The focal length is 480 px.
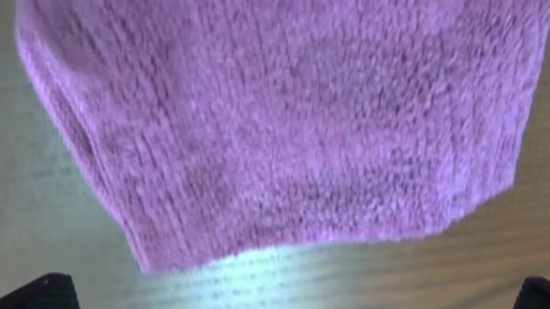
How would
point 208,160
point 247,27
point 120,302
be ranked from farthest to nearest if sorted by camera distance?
point 120,302
point 208,160
point 247,27

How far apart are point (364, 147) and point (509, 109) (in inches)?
1.94

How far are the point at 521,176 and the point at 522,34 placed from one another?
84mm

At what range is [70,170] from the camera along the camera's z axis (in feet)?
0.56

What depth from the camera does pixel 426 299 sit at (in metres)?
0.23

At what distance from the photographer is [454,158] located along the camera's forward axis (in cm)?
15.2

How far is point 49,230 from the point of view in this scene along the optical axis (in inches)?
7.23

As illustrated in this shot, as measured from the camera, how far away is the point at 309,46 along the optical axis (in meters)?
0.13

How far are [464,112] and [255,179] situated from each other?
7.0 centimetres

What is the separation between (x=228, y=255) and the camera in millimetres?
173

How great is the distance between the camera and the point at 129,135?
0.428 feet

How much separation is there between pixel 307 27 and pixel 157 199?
67 millimetres

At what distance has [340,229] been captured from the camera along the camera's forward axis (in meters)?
0.16

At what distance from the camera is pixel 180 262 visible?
16.4 cm

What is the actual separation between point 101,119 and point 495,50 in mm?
114

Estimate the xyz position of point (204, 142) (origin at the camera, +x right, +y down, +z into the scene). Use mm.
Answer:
(-21, -4, 144)

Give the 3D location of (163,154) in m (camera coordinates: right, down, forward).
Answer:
(-0.032, 0.000, 0.136)

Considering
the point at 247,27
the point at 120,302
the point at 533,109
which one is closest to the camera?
the point at 247,27

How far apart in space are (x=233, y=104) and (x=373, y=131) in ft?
0.14

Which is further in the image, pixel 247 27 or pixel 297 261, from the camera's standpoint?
pixel 297 261

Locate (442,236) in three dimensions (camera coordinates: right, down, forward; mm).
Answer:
(75, 36, 210)

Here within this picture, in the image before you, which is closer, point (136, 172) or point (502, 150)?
point (136, 172)

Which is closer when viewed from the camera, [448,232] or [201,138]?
[201,138]
